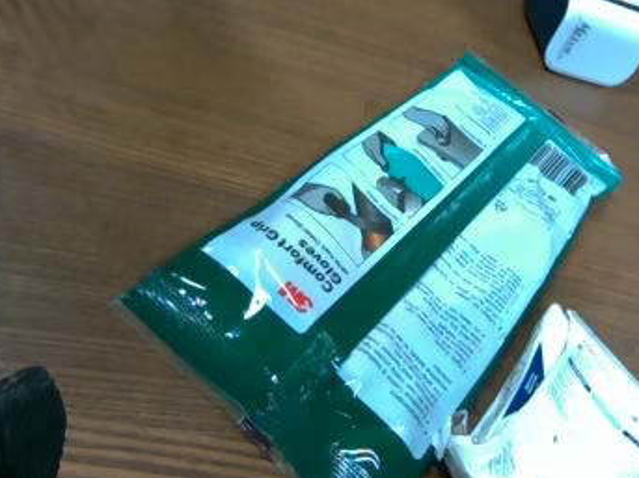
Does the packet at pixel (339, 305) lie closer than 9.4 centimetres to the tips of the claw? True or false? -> False
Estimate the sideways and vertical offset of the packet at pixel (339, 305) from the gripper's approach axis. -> Left 1.5 centimetres, down 9.4 centimetres
